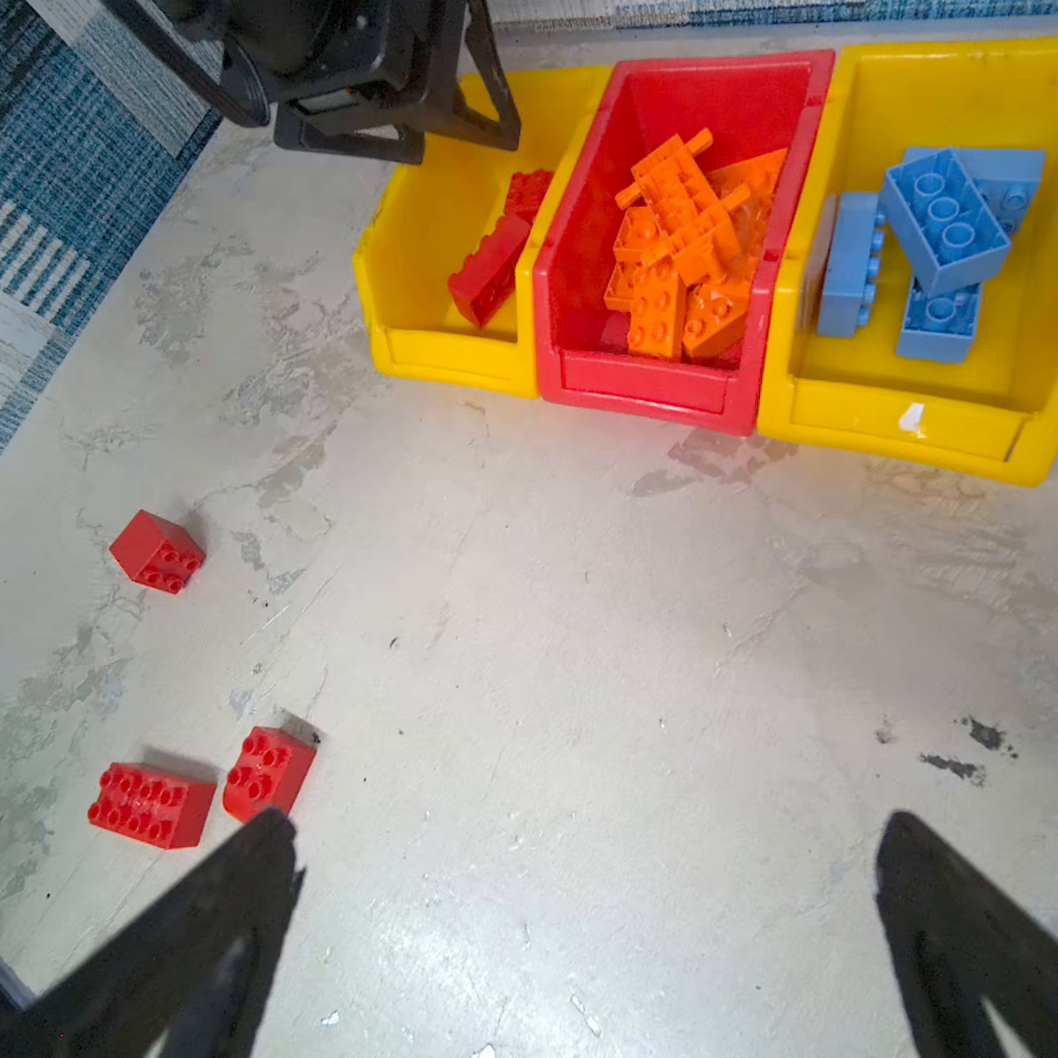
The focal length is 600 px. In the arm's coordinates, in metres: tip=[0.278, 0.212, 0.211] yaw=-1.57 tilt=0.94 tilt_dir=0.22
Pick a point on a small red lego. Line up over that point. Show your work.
Small red lego: pixel (157, 553)
Where the gripper would land: (708, 835)
Error right in the picture: about -0.330 m
Error up in the picture: about 0.153 m
Picture right, in the arm's axes = (cos(yaw), sin(yaw)) = (cos(-1.57), sin(-1.57)) = (0.001, -1.000)
Picture up, in the arm's axes = (-sin(yaw), cos(yaw)) = (1.000, 0.001)
Move = error right * picture right + error up * picture up = -0.330 * (0.001, -1.000) + 0.153 * (1.000, 0.001) = (0.153, 0.330) m
Target = tip + move = (0.278, 0.212) + (0.153, 0.330) = (0.431, 0.542) m
Distance to move = sqrt(0.153^2 + 0.330^2) = 0.364 m
Lined up before moving (within 0.02 m)? 0.364 >= 0.02, so no
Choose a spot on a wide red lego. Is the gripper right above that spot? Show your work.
Wide red lego: pixel (151, 806)
Where the gripper would land: (708, 835)
Error right in the picture: about -0.304 m
Error up in the picture: about 0.014 m
Picture right, in the arm's axes = (cos(yaw), sin(yaw)) = (cos(-1.57), sin(-1.57)) = (0.001, -1.000)
Picture up, in the arm's axes = (-sin(yaw), cos(yaw)) = (1.000, 0.001)
Move = error right * picture right + error up * picture up = -0.304 * (0.001, -1.000) + 0.014 * (1.000, 0.001) = (0.014, 0.304) m
Target = tip + move = (0.278, 0.212) + (0.014, 0.304) = (0.292, 0.516) m
Distance to move = sqrt(0.014^2 + 0.304^2) = 0.304 m
Lined up (within 0.02 m)? 0.304 >= 0.02, so no
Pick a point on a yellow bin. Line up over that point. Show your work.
Yellow bin: pixel (979, 416)
Where the gripper would land: (708, 835)
Error right in the picture: about 0.132 m
Error up in the picture: about 0.147 m
Picture right, in the arm's axes = (cos(yaw), sin(yaw)) = (cos(-1.57), sin(-1.57)) = (0.001, -1.000)
Picture up, in the arm's axes = (-sin(yaw), cos(yaw)) = (1.000, 0.001)
Move = error right * picture right + error up * picture up = 0.132 * (0.001, -1.000) + 0.147 * (1.000, 0.001) = (0.147, -0.132) m
Target = tip + move = (0.278, 0.212) + (0.147, -0.132) = (0.425, 0.080) m
Distance to move = sqrt(0.147^2 + (-0.132)^2) = 0.198 m
Lined up before moving (within 0.02 m)? 0.198 >= 0.02, so no
